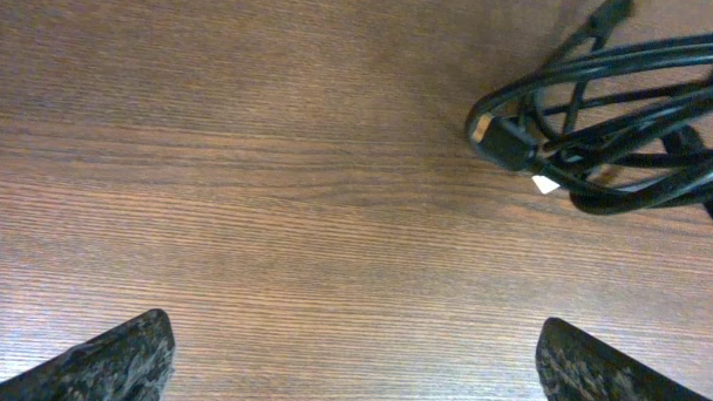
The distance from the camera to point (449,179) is 23 cm.
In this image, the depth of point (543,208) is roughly 24 cm.
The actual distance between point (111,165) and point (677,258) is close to 36 cm.
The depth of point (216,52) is 22 cm.
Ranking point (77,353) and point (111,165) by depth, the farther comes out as point (111,165).
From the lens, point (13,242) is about 20 cm away.
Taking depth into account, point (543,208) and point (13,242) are 30 cm apart.
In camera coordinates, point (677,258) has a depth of 25 cm.
